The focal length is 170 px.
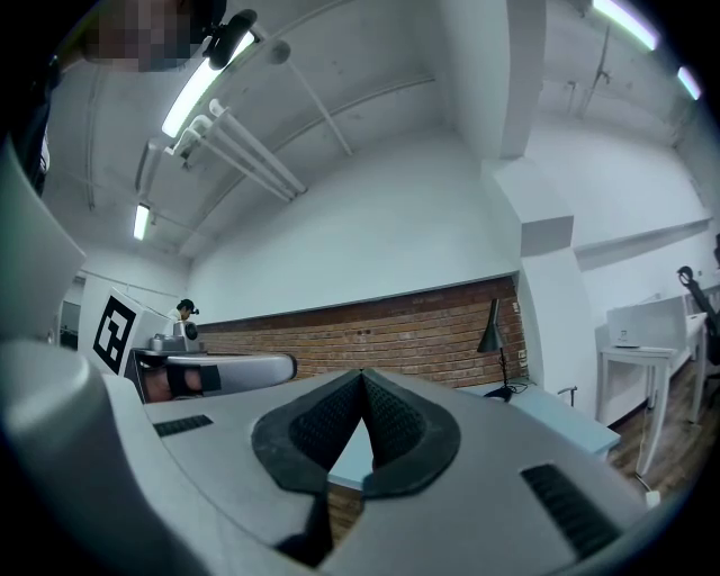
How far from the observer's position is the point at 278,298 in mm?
1523

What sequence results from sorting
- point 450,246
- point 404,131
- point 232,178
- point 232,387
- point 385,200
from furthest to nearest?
1. point 232,178
2. point 404,131
3. point 385,200
4. point 450,246
5. point 232,387

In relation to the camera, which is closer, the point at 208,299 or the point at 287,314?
the point at 287,314

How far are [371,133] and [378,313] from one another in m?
1.849

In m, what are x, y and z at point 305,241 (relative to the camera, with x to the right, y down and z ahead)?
(-0.563, -0.434, 1.542)

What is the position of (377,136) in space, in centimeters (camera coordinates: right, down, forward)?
(13.8, -163.0, 148.9)

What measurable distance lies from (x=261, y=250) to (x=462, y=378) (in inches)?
90.79

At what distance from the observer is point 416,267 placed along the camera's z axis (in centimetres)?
109.0

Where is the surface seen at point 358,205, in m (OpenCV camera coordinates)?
(-0.055, -0.711, 1.398)

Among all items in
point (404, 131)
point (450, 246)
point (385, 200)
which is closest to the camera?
point (450, 246)

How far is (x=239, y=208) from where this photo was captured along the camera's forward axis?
85.45 inches

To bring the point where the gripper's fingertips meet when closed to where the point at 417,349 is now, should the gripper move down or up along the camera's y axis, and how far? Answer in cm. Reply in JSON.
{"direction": "down", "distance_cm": 37.5}

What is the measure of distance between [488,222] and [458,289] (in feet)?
1.677

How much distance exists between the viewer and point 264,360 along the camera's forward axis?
118 millimetres

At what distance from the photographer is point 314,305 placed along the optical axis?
1.339 metres

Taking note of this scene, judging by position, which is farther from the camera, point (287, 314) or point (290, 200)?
point (290, 200)

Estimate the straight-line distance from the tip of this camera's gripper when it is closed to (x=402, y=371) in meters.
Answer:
1.161

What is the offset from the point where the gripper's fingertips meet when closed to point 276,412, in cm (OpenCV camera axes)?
(-2.6, -0.6, -5.5)

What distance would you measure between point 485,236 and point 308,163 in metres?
2.003

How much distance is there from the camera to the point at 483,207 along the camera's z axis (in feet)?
3.252

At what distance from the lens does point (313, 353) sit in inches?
55.14

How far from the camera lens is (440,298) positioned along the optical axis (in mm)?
1115

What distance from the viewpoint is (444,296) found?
1.107m

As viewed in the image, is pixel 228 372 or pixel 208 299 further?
pixel 208 299

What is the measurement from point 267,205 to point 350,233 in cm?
157.3

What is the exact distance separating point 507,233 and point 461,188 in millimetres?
494

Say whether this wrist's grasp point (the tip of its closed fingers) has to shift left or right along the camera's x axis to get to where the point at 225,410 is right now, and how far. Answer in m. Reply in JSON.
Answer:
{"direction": "left", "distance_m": 0.043}
